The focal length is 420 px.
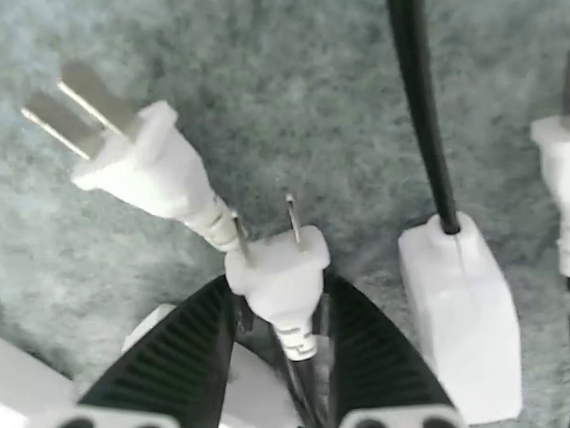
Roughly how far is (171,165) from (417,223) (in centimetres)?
6.5

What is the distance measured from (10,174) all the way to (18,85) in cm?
2.5

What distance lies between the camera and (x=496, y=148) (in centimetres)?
9.9

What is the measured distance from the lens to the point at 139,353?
0.092 m

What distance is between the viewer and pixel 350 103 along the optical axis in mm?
95

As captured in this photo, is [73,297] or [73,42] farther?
[73,297]

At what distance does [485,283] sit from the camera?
0.102m

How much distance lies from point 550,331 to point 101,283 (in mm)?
142

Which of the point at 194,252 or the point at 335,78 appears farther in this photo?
the point at 194,252

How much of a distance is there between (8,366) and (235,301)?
3.72 inches

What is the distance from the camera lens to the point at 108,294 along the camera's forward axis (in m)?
0.134

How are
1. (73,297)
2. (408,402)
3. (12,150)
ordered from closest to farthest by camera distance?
(408,402), (12,150), (73,297)

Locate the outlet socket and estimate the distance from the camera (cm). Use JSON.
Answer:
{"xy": [457, 313], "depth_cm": 10.4}

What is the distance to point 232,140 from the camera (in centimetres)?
10.2

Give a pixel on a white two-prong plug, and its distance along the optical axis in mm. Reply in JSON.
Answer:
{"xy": [274, 265], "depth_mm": 102}

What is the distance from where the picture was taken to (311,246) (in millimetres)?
103

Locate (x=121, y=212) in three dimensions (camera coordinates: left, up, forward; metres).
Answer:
(0.044, 0.000, 0.116)

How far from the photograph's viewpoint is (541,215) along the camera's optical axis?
0.358 feet

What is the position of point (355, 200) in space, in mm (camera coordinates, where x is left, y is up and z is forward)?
(-18, 4, 110)
